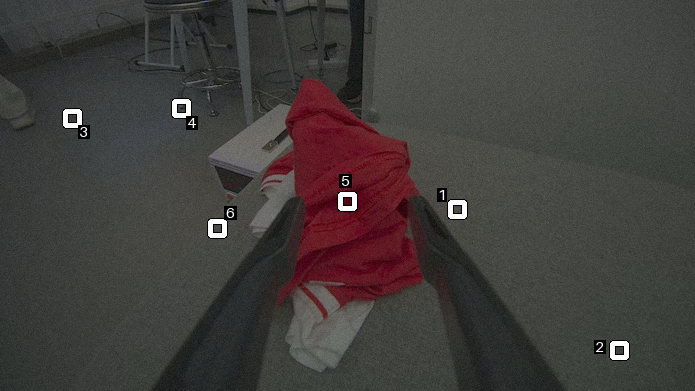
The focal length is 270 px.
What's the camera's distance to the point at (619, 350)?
17.6 cm.
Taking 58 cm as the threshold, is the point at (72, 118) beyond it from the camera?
Yes.
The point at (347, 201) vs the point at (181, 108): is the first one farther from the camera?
No.
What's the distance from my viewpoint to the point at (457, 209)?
27.9 cm.
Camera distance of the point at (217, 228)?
29.7 cm.
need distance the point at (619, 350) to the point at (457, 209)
16.0 cm.
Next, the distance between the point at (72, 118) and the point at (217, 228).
166.4 cm.
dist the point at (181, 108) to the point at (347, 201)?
145.2 cm.
